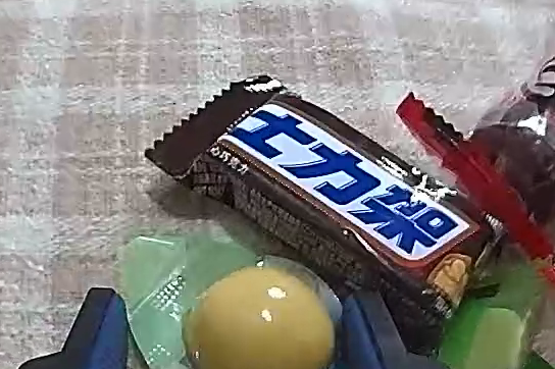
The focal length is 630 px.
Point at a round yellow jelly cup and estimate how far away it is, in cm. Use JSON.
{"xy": [260, 334], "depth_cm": 10.5}
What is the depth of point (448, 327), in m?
0.11
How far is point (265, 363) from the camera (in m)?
0.10
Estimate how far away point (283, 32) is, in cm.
17.4
